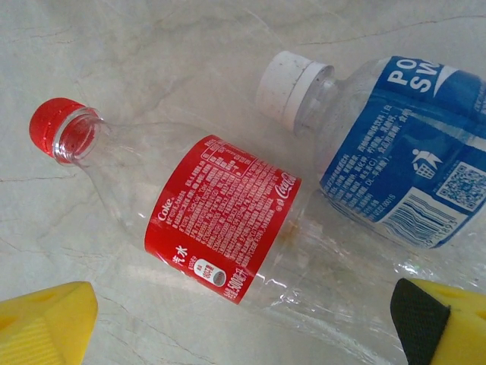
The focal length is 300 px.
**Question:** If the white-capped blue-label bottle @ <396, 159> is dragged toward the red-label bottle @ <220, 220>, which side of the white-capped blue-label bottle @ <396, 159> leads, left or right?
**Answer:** left

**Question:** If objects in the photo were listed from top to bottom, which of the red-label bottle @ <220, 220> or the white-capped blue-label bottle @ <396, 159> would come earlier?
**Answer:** the white-capped blue-label bottle

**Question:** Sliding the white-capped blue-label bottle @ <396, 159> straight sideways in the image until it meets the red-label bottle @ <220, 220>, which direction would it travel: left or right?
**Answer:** left

